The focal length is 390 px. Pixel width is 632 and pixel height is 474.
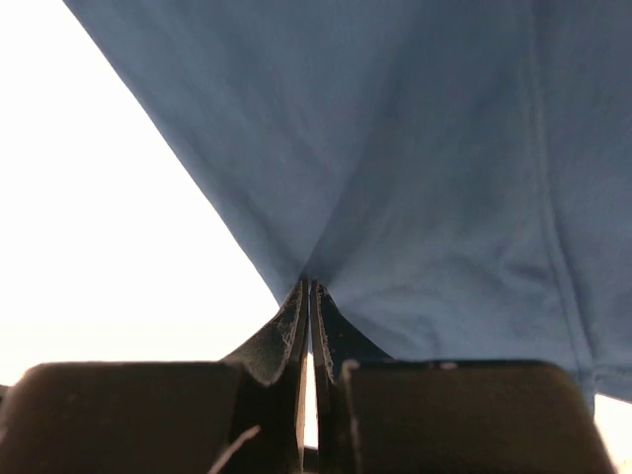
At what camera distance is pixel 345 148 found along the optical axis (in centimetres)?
13.0

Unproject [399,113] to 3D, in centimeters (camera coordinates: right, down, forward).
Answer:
(2.7, -4.0, 12.2)

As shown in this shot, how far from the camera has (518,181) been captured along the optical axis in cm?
13.8

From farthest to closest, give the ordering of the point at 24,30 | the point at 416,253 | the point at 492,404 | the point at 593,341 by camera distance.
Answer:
the point at 593,341
the point at 416,253
the point at 24,30
the point at 492,404

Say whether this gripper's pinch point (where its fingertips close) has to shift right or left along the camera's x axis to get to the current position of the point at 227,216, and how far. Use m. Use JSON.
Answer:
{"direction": "left", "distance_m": 0.031}

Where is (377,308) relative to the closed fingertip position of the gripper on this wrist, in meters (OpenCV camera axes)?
(0.030, 0.011, 0.024)

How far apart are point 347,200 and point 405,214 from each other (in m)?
0.023

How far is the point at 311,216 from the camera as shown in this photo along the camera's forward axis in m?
0.145

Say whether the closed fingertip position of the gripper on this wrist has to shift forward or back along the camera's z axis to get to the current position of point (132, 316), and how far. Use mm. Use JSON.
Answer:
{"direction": "forward", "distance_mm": 31}

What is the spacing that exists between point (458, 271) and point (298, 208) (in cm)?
7.2

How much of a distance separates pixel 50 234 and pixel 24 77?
0.202ft

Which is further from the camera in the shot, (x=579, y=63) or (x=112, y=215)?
(x=112, y=215)

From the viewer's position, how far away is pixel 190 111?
0.405 ft

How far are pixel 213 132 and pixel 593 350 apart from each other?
199mm

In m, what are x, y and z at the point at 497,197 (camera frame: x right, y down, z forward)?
(0.068, -0.015, 0.142)

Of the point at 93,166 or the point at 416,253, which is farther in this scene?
the point at 416,253

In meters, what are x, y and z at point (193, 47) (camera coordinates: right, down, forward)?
(-0.035, -0.056, 0.112)

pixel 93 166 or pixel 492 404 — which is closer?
pixel 492 404

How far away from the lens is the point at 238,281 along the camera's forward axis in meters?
0.165

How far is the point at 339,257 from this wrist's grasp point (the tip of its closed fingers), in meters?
0.018

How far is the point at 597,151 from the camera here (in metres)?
0.127

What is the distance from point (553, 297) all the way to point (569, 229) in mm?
38

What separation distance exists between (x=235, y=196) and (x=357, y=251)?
0.052 meters

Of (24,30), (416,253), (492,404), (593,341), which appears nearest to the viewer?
(492,404)

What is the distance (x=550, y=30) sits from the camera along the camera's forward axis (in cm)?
10.4

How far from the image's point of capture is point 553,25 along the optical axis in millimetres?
103

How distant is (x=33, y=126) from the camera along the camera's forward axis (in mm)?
124
